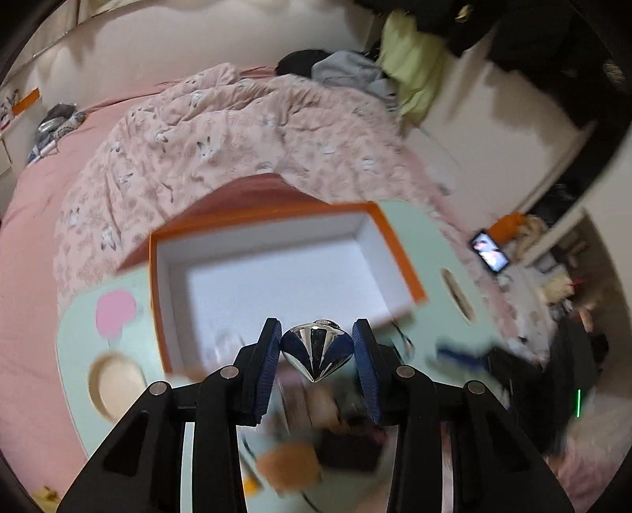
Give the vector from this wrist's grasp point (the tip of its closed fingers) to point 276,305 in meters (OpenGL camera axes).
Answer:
(-0.039, -0.007, -0.117)

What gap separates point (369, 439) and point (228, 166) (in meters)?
0.540

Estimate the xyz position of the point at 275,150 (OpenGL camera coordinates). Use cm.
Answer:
(-8.5, 24.8, -48.3)

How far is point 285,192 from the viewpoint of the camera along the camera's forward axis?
1.093ft

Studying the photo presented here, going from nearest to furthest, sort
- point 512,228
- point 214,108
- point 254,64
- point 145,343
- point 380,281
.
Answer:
point 145,343 < point 380,281 < point 512,228 < point 214,108 < point 254,64

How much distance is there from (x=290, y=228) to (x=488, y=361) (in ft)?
0.823

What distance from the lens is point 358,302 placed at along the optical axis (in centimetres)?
27.4

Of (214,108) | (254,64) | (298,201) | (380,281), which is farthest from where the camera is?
(254,64)

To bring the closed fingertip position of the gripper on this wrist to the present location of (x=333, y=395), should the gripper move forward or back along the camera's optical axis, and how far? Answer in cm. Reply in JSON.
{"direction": "forward", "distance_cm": 6.7}

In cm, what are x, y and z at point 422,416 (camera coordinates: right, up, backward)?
(3.1, -4.4, -5.5)

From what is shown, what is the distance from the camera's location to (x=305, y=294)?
0.262m

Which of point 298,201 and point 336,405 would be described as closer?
point 336,405

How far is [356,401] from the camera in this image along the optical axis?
0.639 feet

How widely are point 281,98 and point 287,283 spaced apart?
750mm

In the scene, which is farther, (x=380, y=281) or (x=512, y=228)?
(x=512, y=228)

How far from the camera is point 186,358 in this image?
193 mm

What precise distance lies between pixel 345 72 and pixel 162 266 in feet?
3.653

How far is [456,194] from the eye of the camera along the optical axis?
775 millimetres

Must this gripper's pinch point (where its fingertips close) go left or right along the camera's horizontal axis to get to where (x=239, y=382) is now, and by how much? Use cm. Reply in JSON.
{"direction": "left", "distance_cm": 2.6}

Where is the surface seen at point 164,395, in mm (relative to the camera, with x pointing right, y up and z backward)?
(-50, -44, -61)

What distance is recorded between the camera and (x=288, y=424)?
192 millimetres

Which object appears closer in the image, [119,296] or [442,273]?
[119,296]

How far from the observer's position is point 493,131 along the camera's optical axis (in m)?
0.540

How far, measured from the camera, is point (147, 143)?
0.518 m

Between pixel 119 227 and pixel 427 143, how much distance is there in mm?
1073

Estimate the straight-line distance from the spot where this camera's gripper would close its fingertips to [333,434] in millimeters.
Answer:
126

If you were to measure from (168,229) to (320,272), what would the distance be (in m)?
0.171
